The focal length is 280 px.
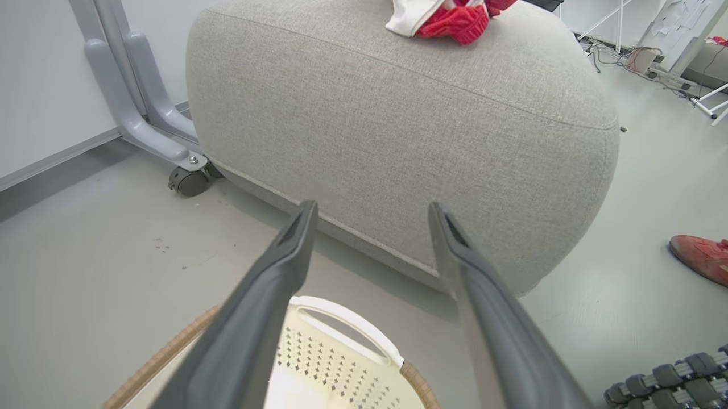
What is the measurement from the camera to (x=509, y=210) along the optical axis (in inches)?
10.40

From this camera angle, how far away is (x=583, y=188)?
0.25 m

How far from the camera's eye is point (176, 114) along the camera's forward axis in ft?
1.91

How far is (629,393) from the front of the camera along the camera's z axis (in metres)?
0.30

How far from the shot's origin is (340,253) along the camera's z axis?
0.49 m

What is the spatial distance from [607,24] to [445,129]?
324.7 cm

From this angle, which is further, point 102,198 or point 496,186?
point 102,198

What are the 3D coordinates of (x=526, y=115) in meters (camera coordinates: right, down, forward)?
(0.144, -0.071, 0.243)

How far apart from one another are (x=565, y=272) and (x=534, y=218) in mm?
378

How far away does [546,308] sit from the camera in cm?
46.9

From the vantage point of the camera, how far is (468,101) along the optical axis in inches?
9.93

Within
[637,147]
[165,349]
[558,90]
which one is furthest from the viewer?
[637,147]

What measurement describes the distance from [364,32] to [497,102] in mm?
154

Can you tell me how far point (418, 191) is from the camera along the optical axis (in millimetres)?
291

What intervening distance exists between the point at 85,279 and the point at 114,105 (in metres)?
0.32

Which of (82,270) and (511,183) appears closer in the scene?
(511,183)

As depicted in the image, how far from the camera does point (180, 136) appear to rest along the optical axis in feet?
1.86

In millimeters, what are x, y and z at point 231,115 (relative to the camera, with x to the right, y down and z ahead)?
(-174, -106, 364)

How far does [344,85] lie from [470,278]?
25.2cm

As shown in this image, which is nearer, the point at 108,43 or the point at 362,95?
the point at 362,95

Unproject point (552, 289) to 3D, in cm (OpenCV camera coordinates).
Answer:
(34.6, 17.2, 50.1)

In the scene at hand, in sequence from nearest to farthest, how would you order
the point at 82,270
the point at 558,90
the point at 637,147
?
the point at 558,90
the point at 82,270
the point at 637,147

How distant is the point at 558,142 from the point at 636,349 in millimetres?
456
